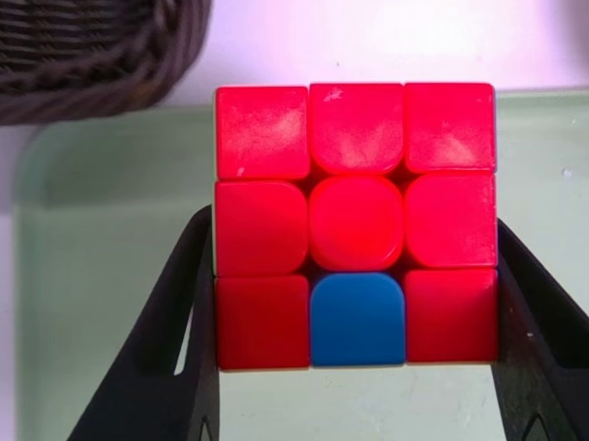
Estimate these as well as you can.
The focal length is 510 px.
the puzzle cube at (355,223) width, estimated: 59 millimeters
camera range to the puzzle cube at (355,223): 106 millimeters
